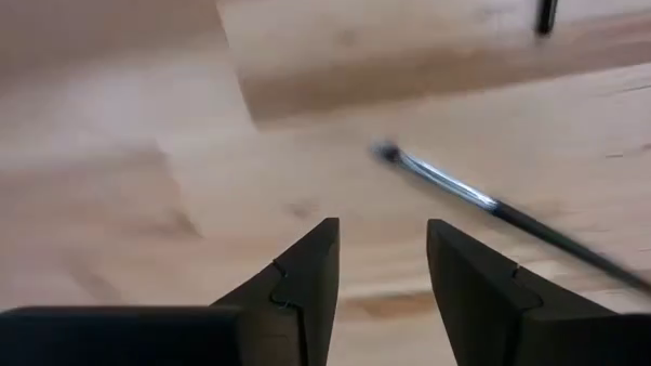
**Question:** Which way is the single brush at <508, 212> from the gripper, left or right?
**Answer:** Right!

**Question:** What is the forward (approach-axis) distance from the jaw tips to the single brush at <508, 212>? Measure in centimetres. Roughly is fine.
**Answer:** Approx. 3 cm.

